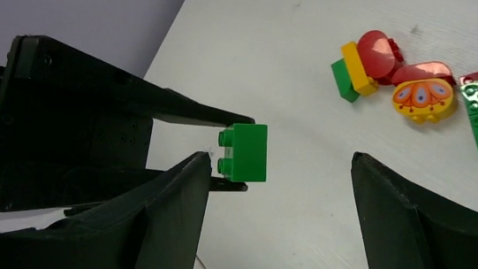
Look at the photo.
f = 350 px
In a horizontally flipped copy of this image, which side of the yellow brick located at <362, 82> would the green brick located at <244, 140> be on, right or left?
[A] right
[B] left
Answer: [A] right
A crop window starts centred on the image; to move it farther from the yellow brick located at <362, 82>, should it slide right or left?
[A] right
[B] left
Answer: [B] left
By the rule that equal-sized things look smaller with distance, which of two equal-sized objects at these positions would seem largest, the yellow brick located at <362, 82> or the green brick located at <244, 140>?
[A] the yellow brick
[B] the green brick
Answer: [B] the green brick
